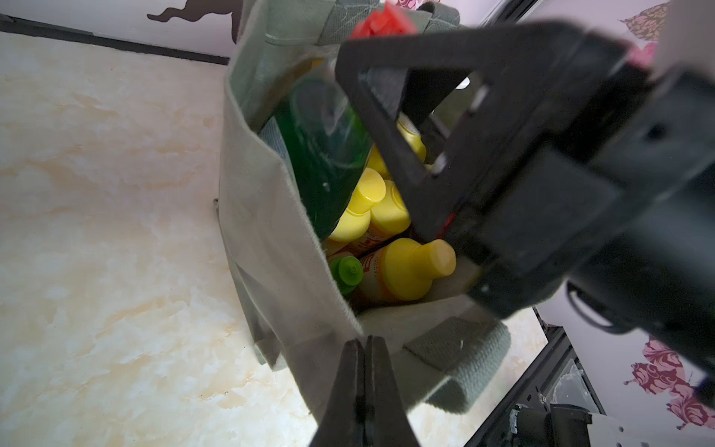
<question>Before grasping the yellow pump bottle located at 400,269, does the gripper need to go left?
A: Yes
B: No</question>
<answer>B</answer>
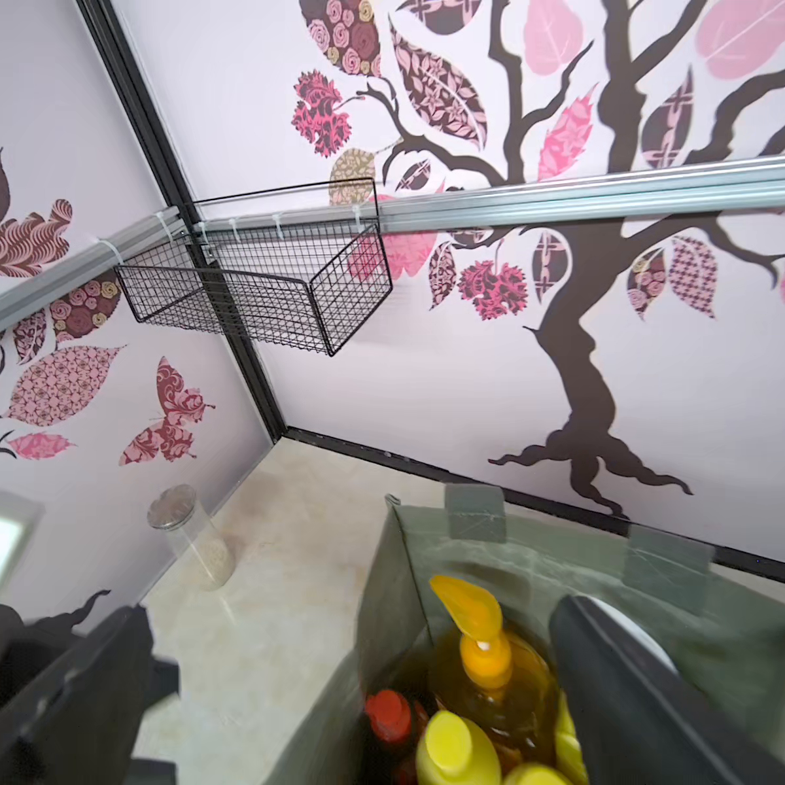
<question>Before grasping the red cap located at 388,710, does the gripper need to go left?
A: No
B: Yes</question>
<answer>A</answer>
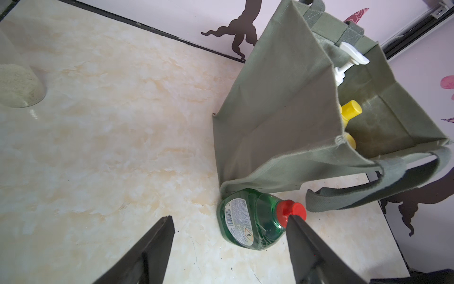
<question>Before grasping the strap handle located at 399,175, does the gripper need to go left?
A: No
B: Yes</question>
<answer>A</answer>
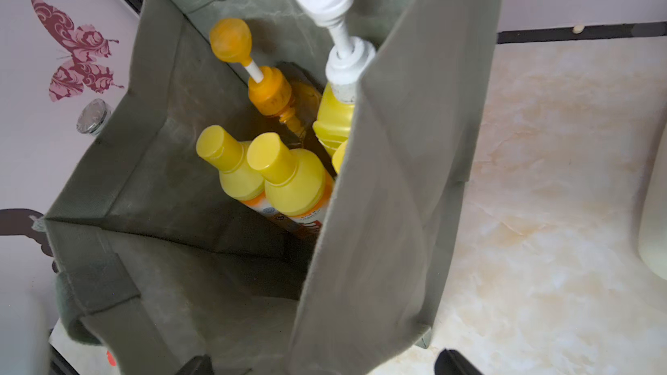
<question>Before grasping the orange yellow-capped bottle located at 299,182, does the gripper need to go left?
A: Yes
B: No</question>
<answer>A</answer>
